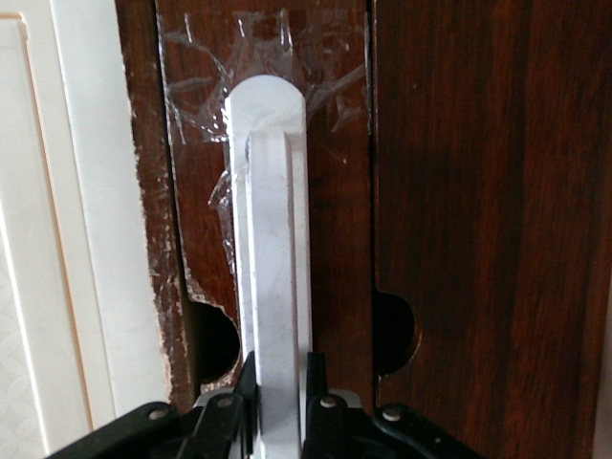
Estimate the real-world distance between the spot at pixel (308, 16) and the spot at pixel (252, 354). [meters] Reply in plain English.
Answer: About 0.135 meters, straight-line.
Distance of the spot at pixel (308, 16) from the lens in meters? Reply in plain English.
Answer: Close to 0.141 meters.
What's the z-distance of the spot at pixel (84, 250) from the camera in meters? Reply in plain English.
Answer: 0.168 meters.
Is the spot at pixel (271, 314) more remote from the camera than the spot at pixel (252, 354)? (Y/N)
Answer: N
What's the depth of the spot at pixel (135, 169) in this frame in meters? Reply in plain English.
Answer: That's 0.161 meters.
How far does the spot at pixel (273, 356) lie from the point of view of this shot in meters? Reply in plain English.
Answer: It's about 0.129 meters away.
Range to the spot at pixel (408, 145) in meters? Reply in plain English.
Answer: It's 0.155 meters away.
